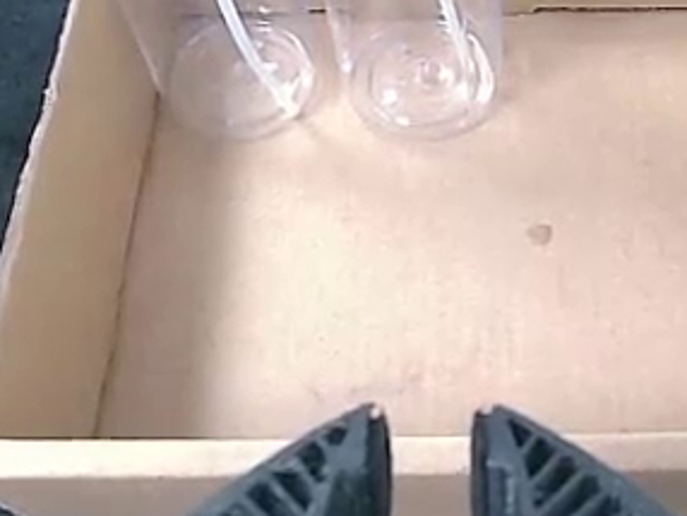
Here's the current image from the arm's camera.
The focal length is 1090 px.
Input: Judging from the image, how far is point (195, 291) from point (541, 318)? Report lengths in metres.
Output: Roughly 0.083 metres.
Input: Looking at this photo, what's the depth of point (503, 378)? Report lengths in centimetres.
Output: Roughly 24.9 centimetres.
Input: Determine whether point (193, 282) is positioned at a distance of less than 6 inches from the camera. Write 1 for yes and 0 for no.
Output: 0
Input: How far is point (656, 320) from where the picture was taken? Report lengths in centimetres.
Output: Roughly 24.5 centimetres.
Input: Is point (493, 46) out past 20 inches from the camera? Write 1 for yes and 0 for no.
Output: 0
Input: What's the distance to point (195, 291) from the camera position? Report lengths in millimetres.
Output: Roughly 269 millimetres.
